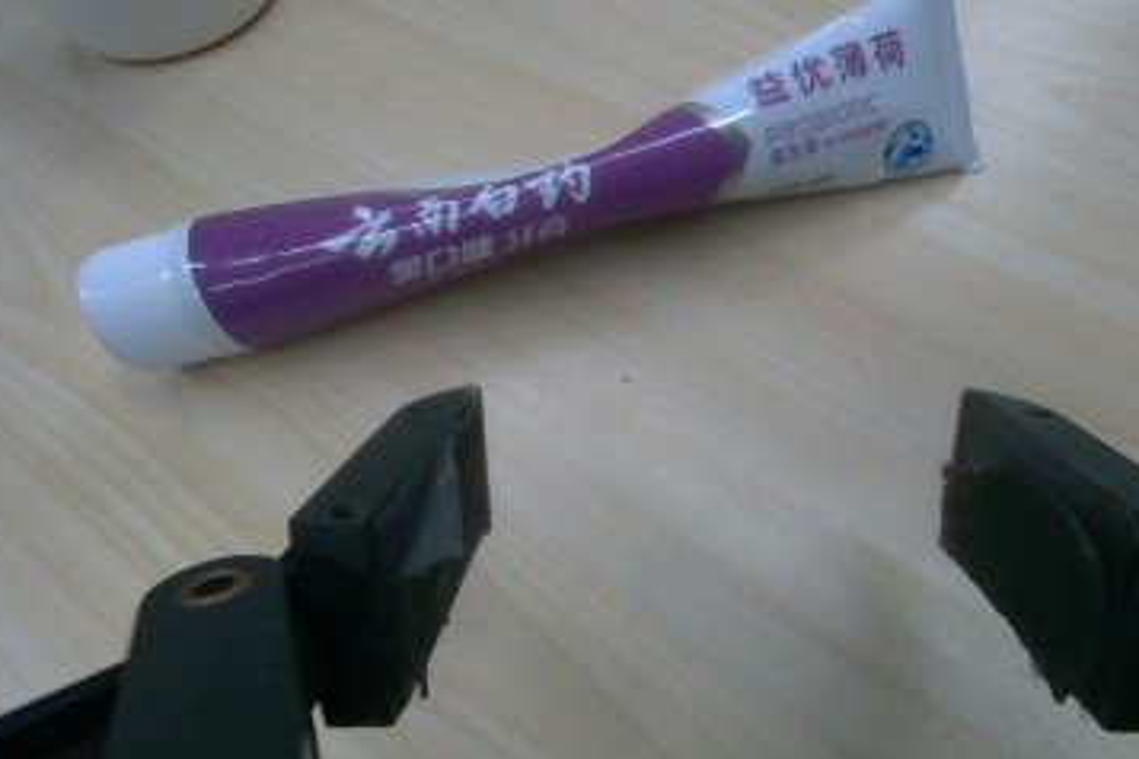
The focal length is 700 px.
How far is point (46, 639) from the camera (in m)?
0.133
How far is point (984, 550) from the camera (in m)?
0.087
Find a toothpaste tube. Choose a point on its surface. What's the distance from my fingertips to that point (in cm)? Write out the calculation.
Where the fingertips would meet: at (707, 422), depth ≈ 11.2 cm
Toothpaste tube: at (521, 218), depth ≈ 14.0 cm
Ahead = object depth - fingertip depth = 14.0 - 11.2 = 2.8 cm
Right of the fingertips ≈ -3.5 cm
Down from the fingertips ≈ -4.0 cm
Distance = sqrt(ahead^2 + right^2 + down^2) = sqrt(2.8^2 + (-3.5)^2 + (-4.0)^2) = 6.0 cm
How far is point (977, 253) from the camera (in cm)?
16.0
